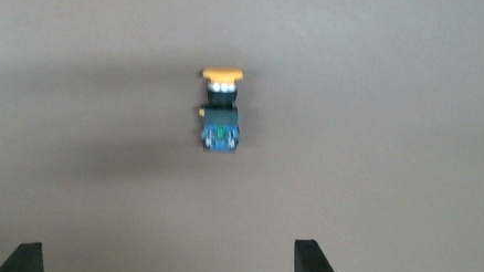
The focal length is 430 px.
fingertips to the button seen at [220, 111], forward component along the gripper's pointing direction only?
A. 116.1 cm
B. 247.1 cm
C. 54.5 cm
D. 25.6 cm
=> D
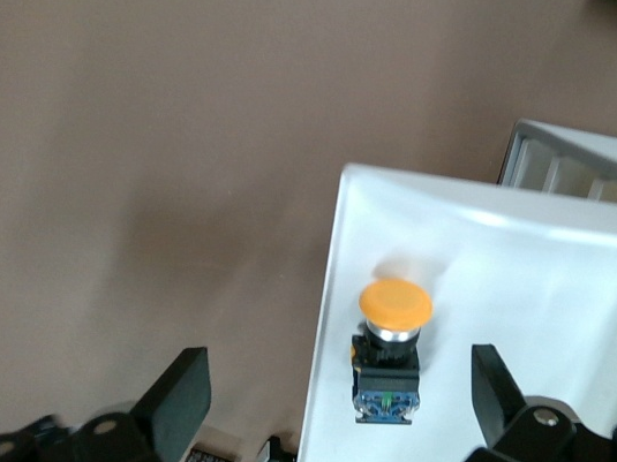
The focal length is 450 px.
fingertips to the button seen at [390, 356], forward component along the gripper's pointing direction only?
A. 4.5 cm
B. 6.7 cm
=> B
